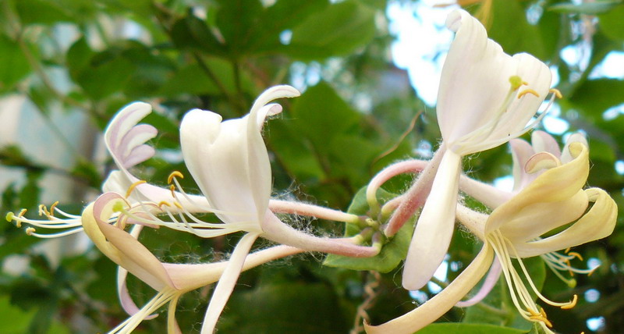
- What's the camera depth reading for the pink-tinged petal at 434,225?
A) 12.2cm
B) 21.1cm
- A) 12.2cm
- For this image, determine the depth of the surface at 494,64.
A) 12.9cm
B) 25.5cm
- A) 12.9cm
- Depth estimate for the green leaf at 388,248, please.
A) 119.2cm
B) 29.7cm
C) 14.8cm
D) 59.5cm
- C) 14.8cm
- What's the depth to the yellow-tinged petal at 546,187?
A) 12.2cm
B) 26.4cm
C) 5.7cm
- A) 12.2cm
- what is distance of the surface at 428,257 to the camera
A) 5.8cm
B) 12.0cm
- B) 12.0cm
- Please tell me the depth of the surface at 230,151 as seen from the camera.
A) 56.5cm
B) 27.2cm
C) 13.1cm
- C) 13.1cm
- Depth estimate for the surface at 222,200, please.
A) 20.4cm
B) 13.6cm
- B) 13.6cm
